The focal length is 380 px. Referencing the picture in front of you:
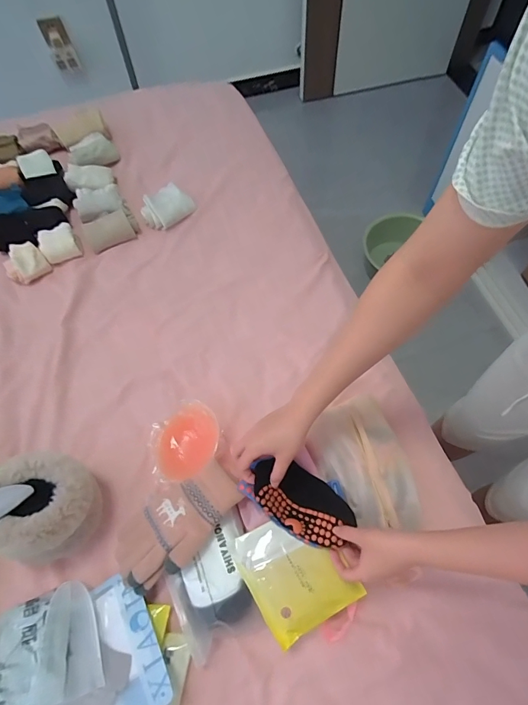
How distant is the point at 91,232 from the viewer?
2.784ft

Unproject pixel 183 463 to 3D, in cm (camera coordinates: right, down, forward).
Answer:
(-12.6, 17.9, 59.4)

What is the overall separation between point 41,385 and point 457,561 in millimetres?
696

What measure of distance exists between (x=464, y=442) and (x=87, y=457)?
0.700m

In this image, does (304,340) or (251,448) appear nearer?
(251,448)

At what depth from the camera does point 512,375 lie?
569 mm

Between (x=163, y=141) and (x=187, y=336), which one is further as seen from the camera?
(x=163, y=141)

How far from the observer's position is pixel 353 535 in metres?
0.440

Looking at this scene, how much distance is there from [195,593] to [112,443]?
27.7cm

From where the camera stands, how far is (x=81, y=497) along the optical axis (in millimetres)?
519

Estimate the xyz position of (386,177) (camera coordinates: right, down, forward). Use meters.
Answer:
(0.659, -0.915, 2.075)

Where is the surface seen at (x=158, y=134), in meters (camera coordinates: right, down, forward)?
(-0.292, -0.613, 1.178)

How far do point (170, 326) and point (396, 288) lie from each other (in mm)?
487

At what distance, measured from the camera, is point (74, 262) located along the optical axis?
821mm

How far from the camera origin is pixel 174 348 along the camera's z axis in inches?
28.45

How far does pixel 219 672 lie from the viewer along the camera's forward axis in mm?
470

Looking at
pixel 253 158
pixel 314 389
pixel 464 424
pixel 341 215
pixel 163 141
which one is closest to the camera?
pixel 314 389

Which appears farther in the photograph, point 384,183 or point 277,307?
point 384,183

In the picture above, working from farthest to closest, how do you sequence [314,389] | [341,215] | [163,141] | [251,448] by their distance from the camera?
1. [341,215]
2. [163,141]
3. [251,448]
4. [314,389]

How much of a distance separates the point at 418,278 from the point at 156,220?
2.129 ft

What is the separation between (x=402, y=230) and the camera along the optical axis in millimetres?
1477

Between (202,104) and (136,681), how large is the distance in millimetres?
1276

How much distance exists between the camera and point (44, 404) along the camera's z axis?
2.227ft
